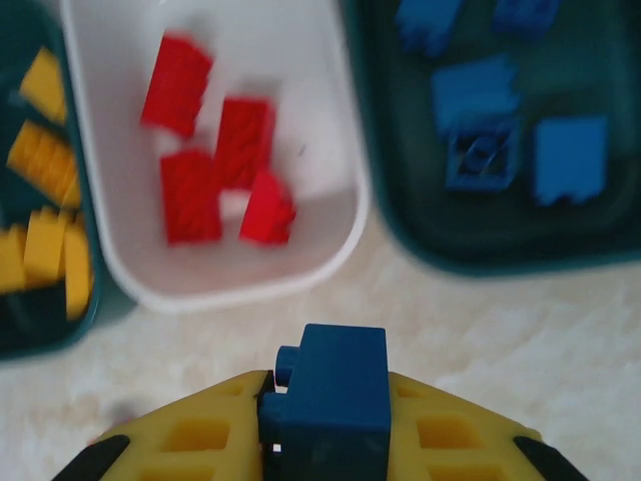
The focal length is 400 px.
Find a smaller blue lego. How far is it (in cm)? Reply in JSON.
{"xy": [484, 142], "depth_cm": 21.0}
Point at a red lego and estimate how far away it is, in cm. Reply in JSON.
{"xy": [183, 67], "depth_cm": 26.2}
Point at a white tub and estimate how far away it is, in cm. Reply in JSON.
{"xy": [278, 49], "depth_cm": 27.6}
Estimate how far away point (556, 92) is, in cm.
23.6
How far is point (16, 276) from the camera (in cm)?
29.2
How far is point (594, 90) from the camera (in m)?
0.231
